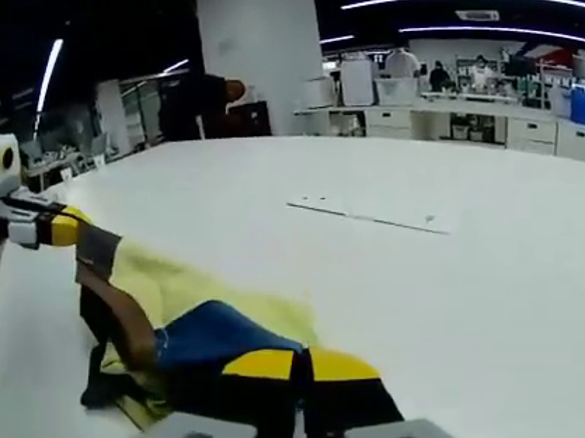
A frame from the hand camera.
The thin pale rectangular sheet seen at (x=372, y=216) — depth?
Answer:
0.454 metres from the camera.
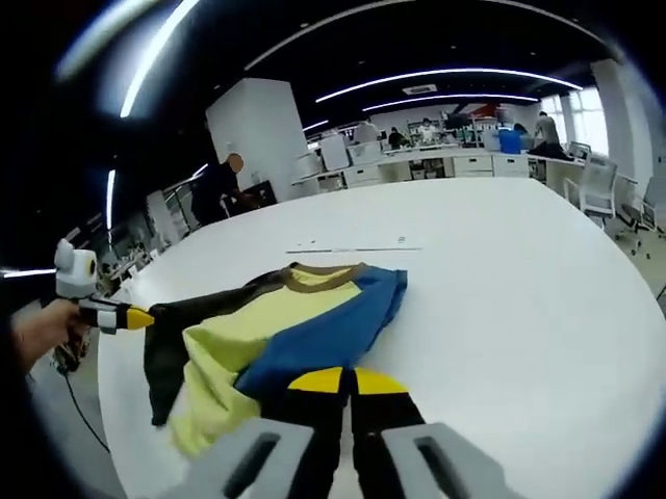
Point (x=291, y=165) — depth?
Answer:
2.860 metres from the camera.
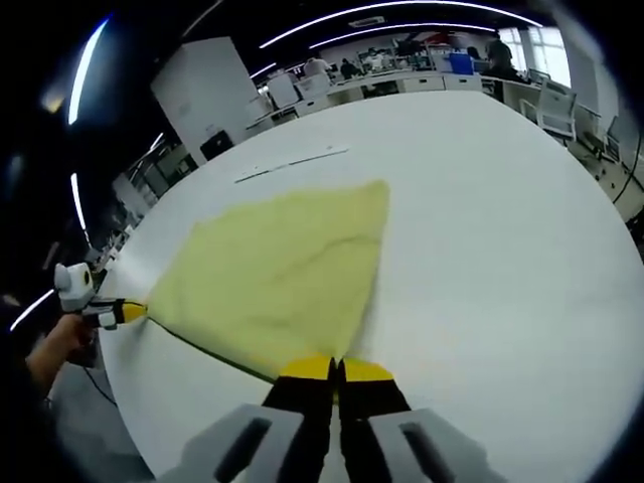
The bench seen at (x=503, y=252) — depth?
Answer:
0.127 metres from the camera.
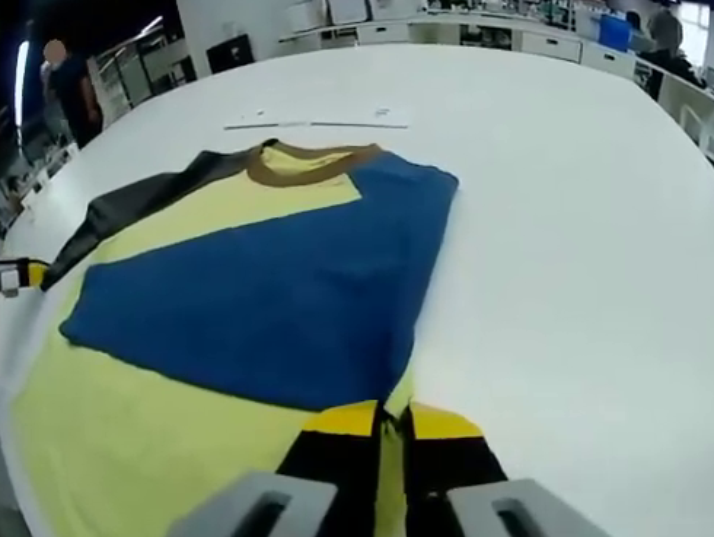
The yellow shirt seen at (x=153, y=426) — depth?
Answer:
0.128 metres from the camera.
